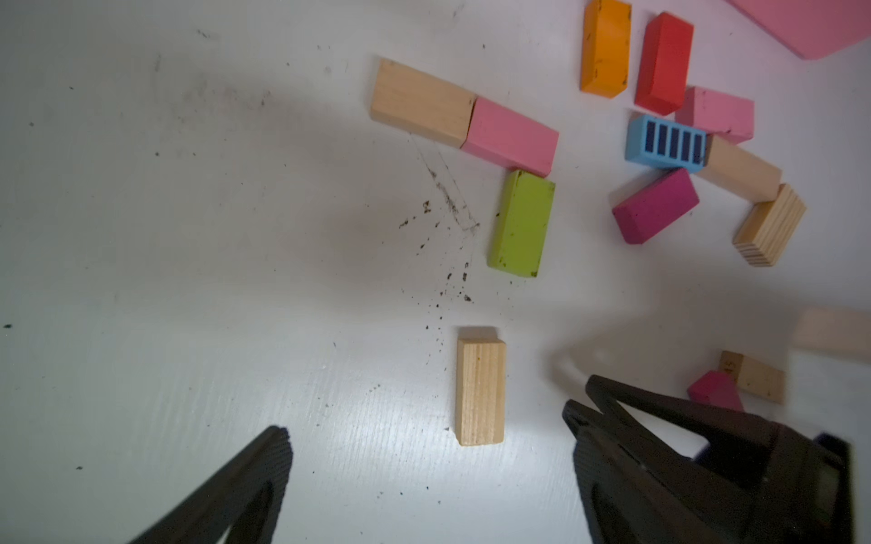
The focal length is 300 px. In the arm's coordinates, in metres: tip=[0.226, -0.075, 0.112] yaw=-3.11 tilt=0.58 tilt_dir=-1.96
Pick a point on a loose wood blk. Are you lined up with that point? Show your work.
Loose wood blk: pixel (481, 391)
Spot straight below the gripper: (395, 365)
Gap right in the image ≈ 0.052 m
Gap up in the image ≈ -0.016 m
Image right, in the arm's axes = (cos(yaw), sin(yaw)) = (cos(-3.11), sin(-3.11)) = (-1.000, -0.032)
Image up, in the arm's axes = (-sin(yaw), cos(yaw)) = (0.032, -1.000)
Move = gap right * image right + gap up * image up = 0.052 * (-1.000, -0.032) + (-0.016) * (0.032, -1.000) = (-0.053, 0.014) m
Target = tip + move = (0.226, -0.075) + (-0.053, 0.014) = (0.173, -0.061) m
Length of the move = sqrt((-0.053)^2 + 0.014^2) = 0.055 m
Lined up (within 0.02 m)? 0.055 >= 0.02, so no
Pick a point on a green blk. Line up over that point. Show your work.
Green blk: pixel (521, 225)
Spot straight below the gripper: (395, 365)
Gap right in the image ≈ 0.077 m
Gap up in the image ≈ 0.082 m
Image right, in the arm's axes = (cos(yaw), sin(yaw)) = (cos(-3.11), sin(-3.11)) = (-1.000, -0.032)
Image up, in the arm's axes = (-sin(yaw), cos(yaw)) = (0.032, -1.000)
Move = gap right * image right + gap up * image up = 0.077 * (-1.000, -0.032) + 0.082 * (0.032, -1.000) = (-0.074, -0.084) m
Target = tip + move = (0.226, -0.075) + (-0.074, -0.084) = (0.152, -0.159) m
Length of the move = sqrt((-0.074)^2 + (-0.084)^2) = 0.112 m
Lined up before the move (within 0.02 m)? 0.112 >= 0.02, so no
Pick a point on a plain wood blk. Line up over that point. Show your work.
Plain wood blk: pixel (422, 100)
Spot straight below the gripper: (395, 365)
Gap right in the image ≈ 0.013 m
Gap up in the image ≈ 0.150 m
Image right, in the arm's axes = (cos(yaw), sin(yaw)) = (cos(-3.11), sin(-3.11)) = (-1.000, -0.032)
Image up, in the arm's axes = (-sin(yaw), cos(yaw)) = (0.032, -1.000)
Move = gap right * image right + gap up * image up = 0.013 * (-1.000, -0.032) + 0.150 * (0.032, -1.000) = (-0.008, -0.150) m
Target = tip + move = (0.226, -0.075) + (-0.008, -0.150) = (0.218, -0.225) m
Length of the move = sqrt((-0.008)^2 + (-0.150)^2) = 0.150 m
Lined up before the move (within 0.02 m)? 0.150 >= 0.02, so no
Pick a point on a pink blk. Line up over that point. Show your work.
Pink blk: pixel (511, 134)
Spot straight below the gripper: (395, 365)
Gap right in the image ≈ 0.069 m
Gap up in the image ≈ 0.135 m
Image right, in the arm's axes = (cos(yaw), sin(yaw)) = (cos(-3.11), sin(-3.11)) = (-1.000, -0.032)
Image up, in the arm's axes = (-sin(yaw), cos(yaw)) = (0.032, -1.000)
Move = gap right * image right + gap up * image up = 0.069 * (-1.000, -0.032) + 0.135 * (0.032, -1.000) = (-0.065, -0.137) m
Target = tip + move = (0.226, -0.075) + (-0.065, -0.137) = (0.161, -0.212) m
Length of the move = sqrt((-0.065)^2 + (-0.137)^2) = 0.152 m
Lined up before the move (within 0.02 m)? 0.152 >= 0.02, so no
